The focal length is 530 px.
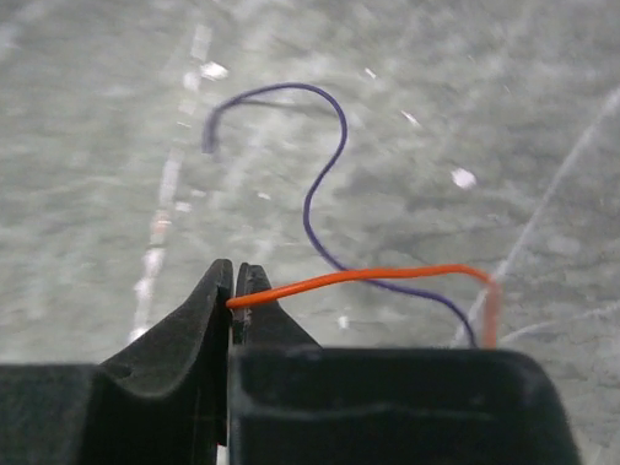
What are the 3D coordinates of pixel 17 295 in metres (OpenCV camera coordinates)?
(-0.135, 0.029, 0.235)

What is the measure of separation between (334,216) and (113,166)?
4.05 inches

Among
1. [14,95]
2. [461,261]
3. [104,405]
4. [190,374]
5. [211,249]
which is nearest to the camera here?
[104,405]

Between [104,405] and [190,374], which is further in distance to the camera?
[190,374]

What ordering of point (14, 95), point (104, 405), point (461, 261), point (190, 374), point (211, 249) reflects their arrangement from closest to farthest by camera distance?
point (104, 405), point (190, 374), point (461, 261), point (211, 249), point (14, 95)

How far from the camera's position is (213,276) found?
0.13 metres

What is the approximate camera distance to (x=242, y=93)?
221 millimetres

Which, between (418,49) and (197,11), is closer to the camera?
(418,49)

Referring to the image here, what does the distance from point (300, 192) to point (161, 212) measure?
61 mm

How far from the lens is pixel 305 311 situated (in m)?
0.21

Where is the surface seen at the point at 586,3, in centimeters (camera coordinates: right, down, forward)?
(9.8, -8.2, 19.6)

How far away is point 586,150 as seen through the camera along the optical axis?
19.1cm

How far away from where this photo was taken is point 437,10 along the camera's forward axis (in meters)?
0.21

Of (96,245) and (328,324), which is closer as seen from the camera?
(328,324)

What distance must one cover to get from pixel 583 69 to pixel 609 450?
12.8cm

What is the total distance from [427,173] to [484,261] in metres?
0.04

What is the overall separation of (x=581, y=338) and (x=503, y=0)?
124mm

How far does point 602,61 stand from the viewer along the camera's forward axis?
0.632 feet

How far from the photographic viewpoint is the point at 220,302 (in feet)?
0.36

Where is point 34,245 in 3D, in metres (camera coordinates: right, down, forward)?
(-0.128, 0.006, 0.236)

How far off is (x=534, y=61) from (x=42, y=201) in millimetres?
215

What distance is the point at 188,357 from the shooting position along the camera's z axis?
81 millimetres

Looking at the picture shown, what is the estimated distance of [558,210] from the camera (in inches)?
7.51
